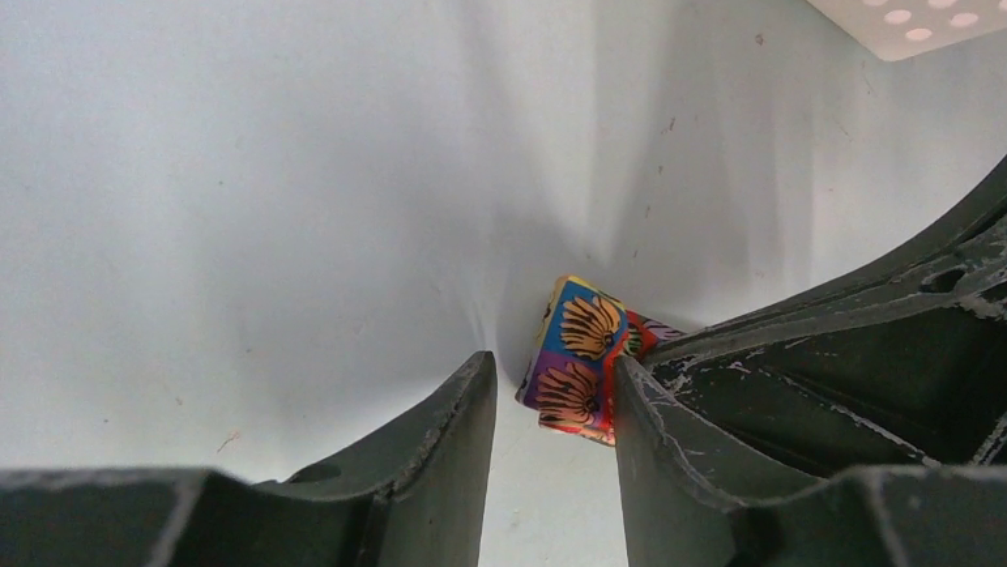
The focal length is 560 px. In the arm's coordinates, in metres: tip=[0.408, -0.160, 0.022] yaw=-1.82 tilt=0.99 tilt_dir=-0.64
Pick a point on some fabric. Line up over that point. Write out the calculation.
Fabric: at (593, 331)
Going straight down, the gripper lands at: (543, 366)
Error right in the picture ≈ 0.014 m
Error up in the picture ≈ 0.009 m
Picture right, in the arm's axes = (cos(yaw), sin(yaw)) = (cos(-1.82), sin(-1.82)) = (-0.247, -0.969)
Picture up, in the arm's axes = (-sin(yaw), cos(yaw)) = (0.969, -0.247)
Move = error right * picture right + error up * picture up = 0.014 * (-0.247, -0.969) + 0.009 * (0.969, -0.247) = (0.005, -0.016) m
Target = tip + move = (0.408, -0.160) + (0.005, -0.016) = (0.413, -0.176) m
Distance to move = sqrt(0.005^2 + (-0.016)^2) = 0.017 m
Already lined up (within 0.02 m)? 0.017 < 0.02, so yes
